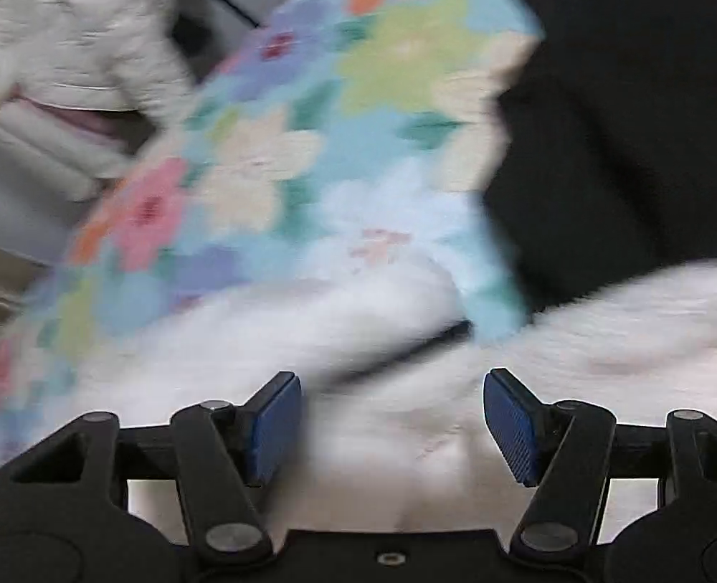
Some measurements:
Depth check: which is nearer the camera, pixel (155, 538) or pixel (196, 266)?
Pixel (155, 538)
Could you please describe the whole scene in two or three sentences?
A black gripper with blue pads on its jaws is held above some fluffy white material. Behind that lies a light blue fabric with a colourful flower pattern, with something black at the upper right. At the upper left there is a puffy white item, and parts of the picture are blurry.
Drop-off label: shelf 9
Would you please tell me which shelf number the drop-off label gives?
Shelf 9
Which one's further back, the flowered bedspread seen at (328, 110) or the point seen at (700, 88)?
The flowered bedspread
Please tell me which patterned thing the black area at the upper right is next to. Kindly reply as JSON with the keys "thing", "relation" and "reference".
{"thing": "black area", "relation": "next to", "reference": "floral fabric"}
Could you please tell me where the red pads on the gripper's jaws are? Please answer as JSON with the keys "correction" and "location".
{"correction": "the pads are blue, not red", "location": "on the inner sides of the two jaws"}
